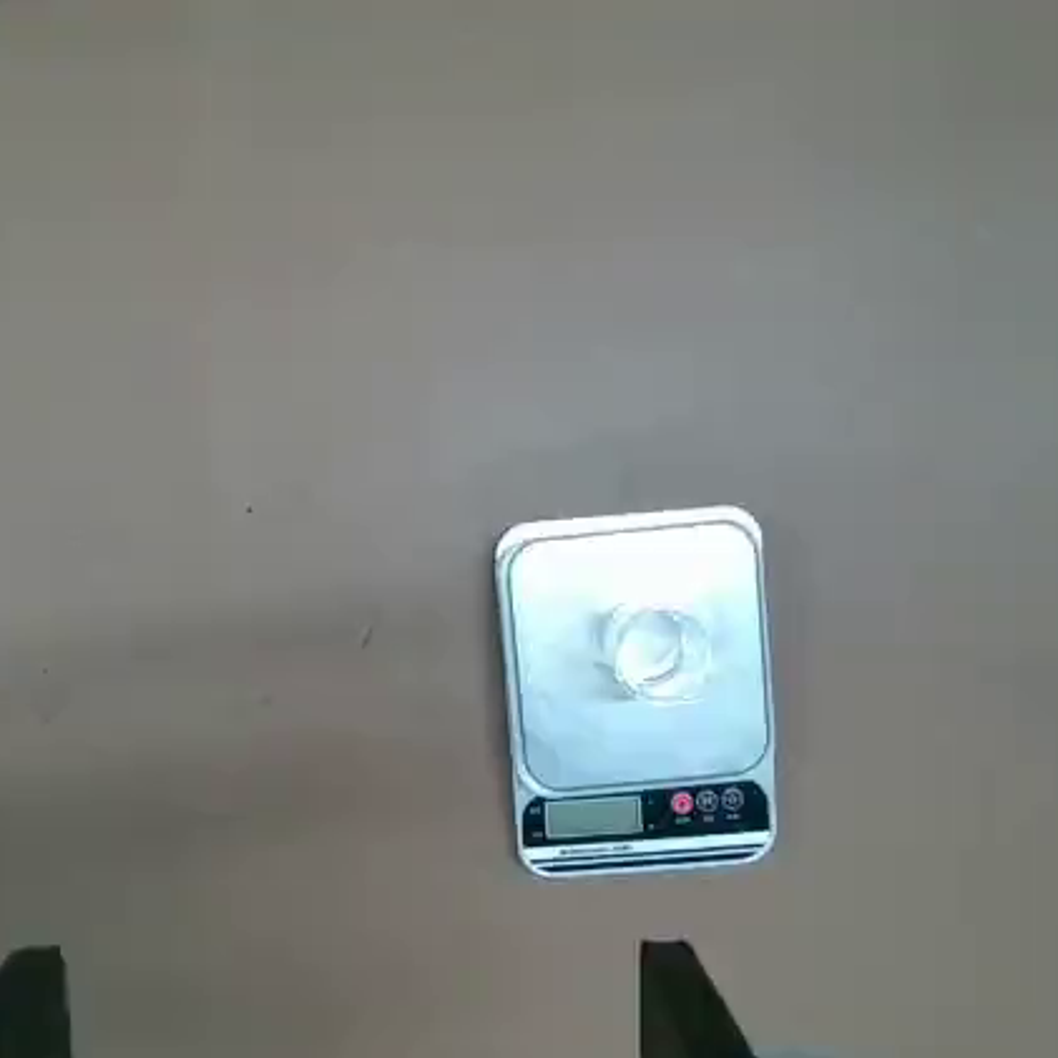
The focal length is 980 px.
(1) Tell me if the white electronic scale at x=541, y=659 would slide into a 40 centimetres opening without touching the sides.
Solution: Yes
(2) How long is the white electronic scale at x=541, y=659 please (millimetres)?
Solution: ~202 millimetres
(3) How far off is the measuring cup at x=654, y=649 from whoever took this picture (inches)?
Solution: ~20.7 inches
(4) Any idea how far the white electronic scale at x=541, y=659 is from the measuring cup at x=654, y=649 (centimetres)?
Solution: ~6.1 centimetres
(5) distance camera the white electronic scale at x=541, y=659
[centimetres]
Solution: ~53.2 centimetres
